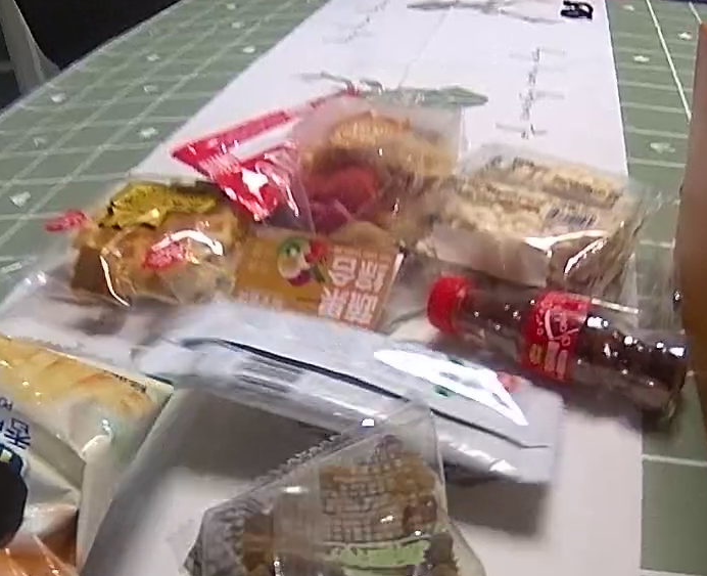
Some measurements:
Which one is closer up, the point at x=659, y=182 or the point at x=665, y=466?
the point at x=665, y=466
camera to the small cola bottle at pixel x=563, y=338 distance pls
253 millimetres
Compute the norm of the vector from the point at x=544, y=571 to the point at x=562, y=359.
76 millimetres
